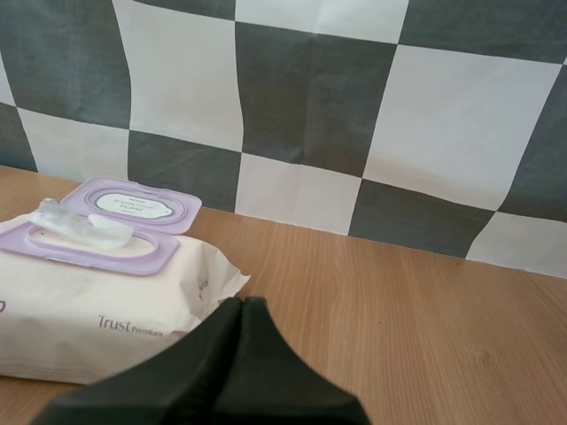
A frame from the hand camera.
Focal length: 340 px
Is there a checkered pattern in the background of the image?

Yes, a checkered pattern is visible in the background.

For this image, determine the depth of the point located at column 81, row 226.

Approximately 10.0 inches.

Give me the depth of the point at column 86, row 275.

Depth: 8.9 inches.

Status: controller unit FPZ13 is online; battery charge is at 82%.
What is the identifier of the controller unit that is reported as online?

The controller unit reported as online is FPZ13.

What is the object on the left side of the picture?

A pack of wipes

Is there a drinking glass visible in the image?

No, there is no drinking glass visible in the image.

